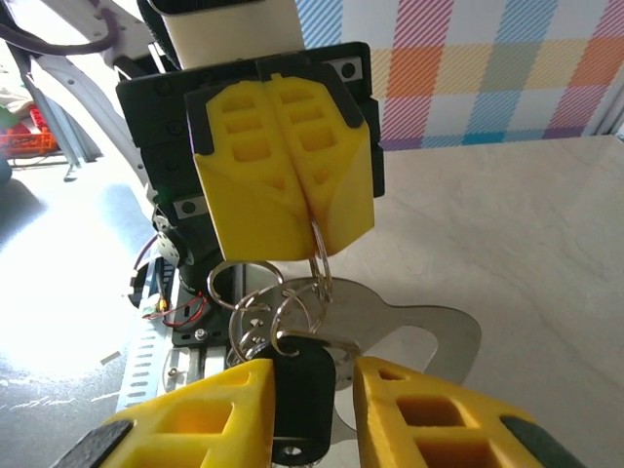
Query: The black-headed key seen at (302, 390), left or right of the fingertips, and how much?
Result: Left by 3mm
